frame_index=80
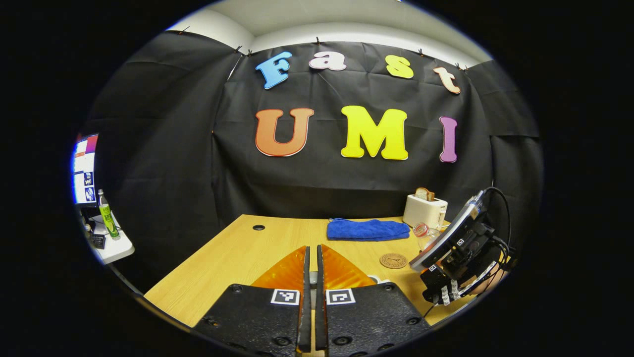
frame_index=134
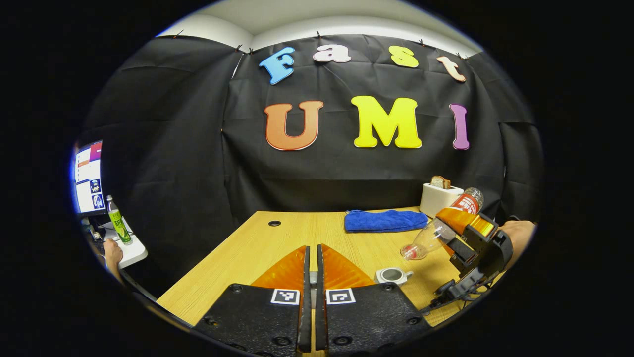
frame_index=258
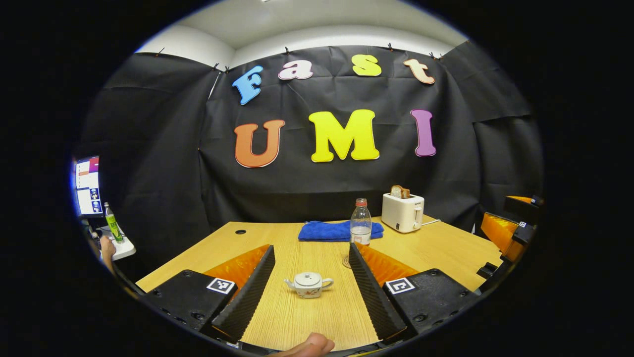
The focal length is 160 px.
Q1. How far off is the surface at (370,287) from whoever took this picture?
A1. Maybe 7.5 cm.

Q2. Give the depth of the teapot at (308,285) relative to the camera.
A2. It's roughly 24.1 cm from the lens.

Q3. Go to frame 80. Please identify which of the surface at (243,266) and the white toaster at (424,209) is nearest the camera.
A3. The surface at (243,266) is nearer.

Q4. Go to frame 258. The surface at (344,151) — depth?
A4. 75.2 cm, roughly.

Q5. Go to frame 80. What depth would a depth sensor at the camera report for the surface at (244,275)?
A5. Roughly 29.2 cm from the viewpoint.

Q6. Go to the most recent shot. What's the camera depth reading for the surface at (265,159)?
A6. 79.3 cm or so.

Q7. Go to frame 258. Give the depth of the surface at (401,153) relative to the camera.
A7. Maybe 70.8 cm.

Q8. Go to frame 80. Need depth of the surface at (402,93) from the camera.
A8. Around 66.7 cm.

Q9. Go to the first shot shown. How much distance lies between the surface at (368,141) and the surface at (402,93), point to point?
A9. I'd say 42.8 cm.

